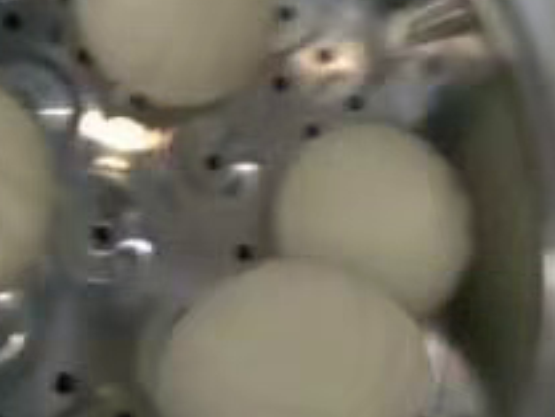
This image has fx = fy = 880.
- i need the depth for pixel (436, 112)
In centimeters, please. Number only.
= 33.3
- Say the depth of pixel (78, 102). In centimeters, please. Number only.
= 31.4
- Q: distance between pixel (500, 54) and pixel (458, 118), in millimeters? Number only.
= 28
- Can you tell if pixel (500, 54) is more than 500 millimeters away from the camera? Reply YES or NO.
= NO
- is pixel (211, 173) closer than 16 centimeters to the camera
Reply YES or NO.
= NO
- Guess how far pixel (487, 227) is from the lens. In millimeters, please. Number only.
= 316
